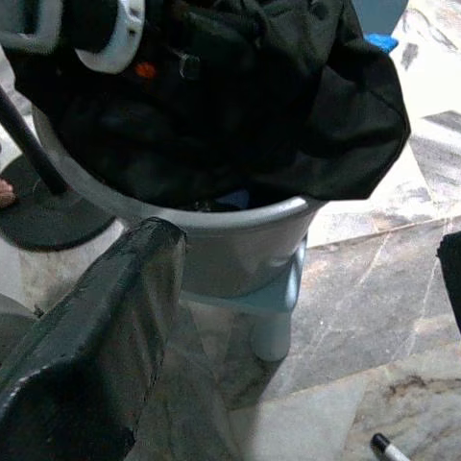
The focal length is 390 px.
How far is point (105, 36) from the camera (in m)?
0.211
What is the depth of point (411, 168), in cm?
105.4
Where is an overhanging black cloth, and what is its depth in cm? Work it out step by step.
Pixel: (345, 114)
Edge pixels: (42, 109), (400, 95)
Apparent size = √((400 - 42)² + (109 - 95)²) = 358 px
Actual size ≈ 29.2 cm
Distance from the camera = focal length × actual size / apparent size = 390 × 29.2 / 358 = 31.8 cm
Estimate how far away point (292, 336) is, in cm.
81.3
